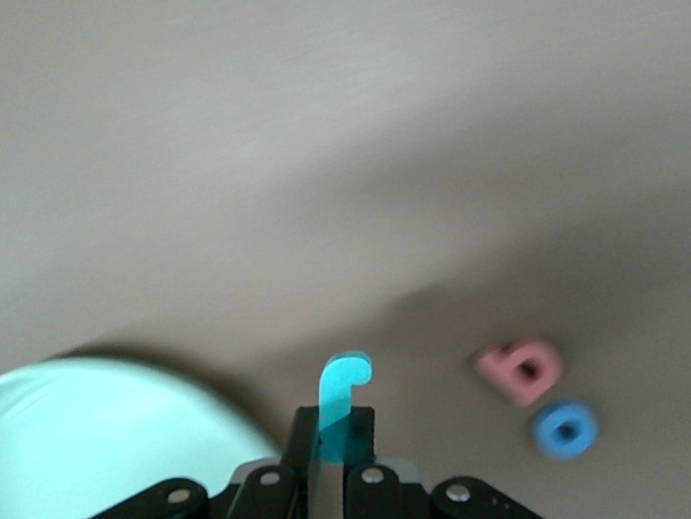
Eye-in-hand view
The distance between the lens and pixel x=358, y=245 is 232 mm.
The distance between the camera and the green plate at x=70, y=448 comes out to 270 mm.
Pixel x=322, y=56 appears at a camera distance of 214 mm.
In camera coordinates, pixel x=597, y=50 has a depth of 200 mm.
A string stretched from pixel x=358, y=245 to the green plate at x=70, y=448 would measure 183 mm.
